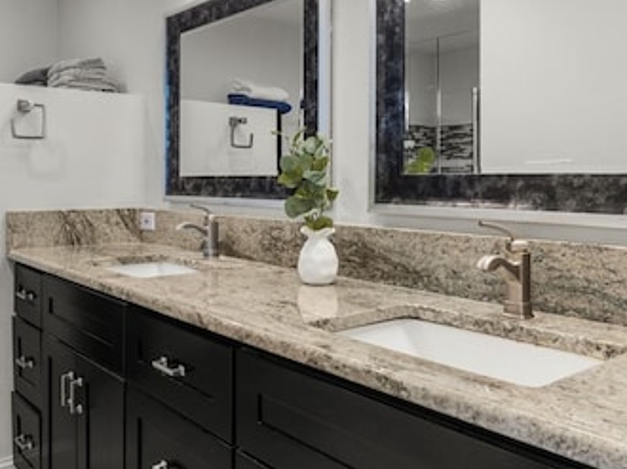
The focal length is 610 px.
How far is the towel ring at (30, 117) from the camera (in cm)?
252.9
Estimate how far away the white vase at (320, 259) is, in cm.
165.6
